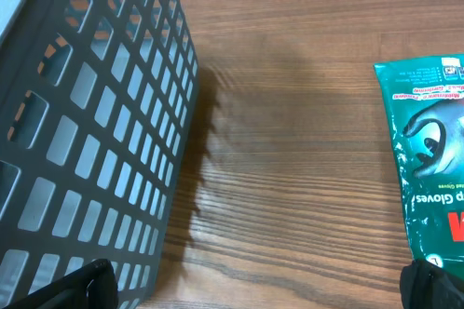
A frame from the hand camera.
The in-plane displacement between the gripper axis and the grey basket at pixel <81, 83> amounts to 10.7 cm left and 3.9 cm up.
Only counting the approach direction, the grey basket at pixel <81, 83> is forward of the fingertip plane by 11.0 cm.
